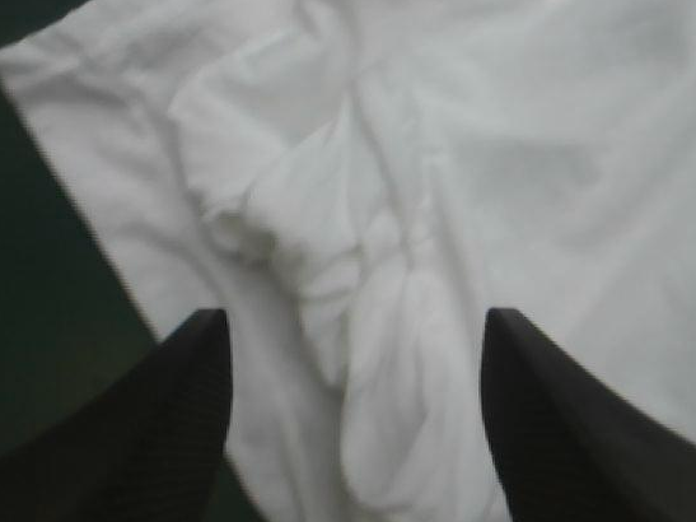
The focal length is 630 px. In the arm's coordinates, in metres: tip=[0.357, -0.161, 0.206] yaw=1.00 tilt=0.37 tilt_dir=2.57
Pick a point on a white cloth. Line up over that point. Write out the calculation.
White cloth: at (354, 130)
Where the gripper would land: (360, 271)
Offset right in the picture ≈ -0.001 m
Offset up in the picture ≈ 0.055 m
Picture right, in the arm's axes = (cos(yaw), sin(yaw)) = (cos(1.00), sin(1.00)) = (0.540, 0.841)
Picture up, in the arm's axes = (-sin(yaw), cos(yaw)) = (-0.841, 0.540)
Move = offset right × picture right + offset up × picture up = -0.001 × (0.540, 0.841) + 0.055 × (-0.841, 0.540) = (-0.047, 0.029) m
Goal = tip + move = (0.357, -0.161) + (-0.047, 0.029) = (0.310, -0.132) m
Distance to move = √((-0.047)² + 0.029²) = 0.055 m
Lined up already (within 0.02 m)? 0.055 ≥ 0.02, so no
